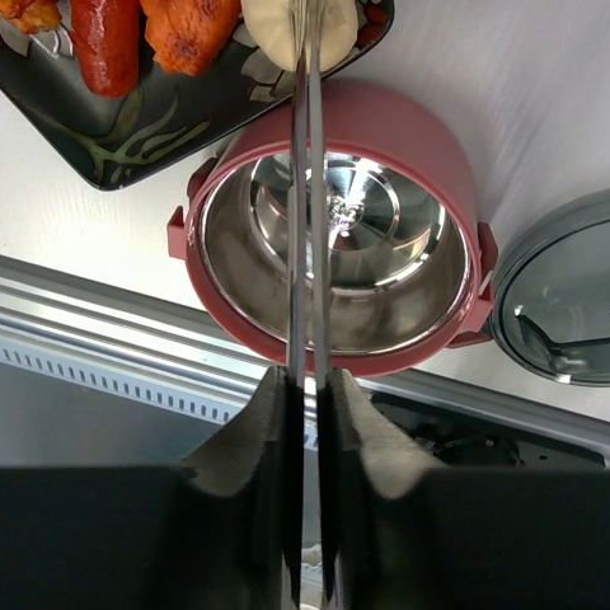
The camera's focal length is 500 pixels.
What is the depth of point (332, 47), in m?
0.18
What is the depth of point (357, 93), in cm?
22.7
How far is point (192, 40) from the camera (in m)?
0.21
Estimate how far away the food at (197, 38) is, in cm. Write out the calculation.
Actual size: about 3.5 cm
Endpoints: (146, 38), (226, 38)
Apparent size = 226 - 146 = 80 px
Distance = focal length * actual size / apparent size = 500 * 3.5 / 80 = 21.9 cm
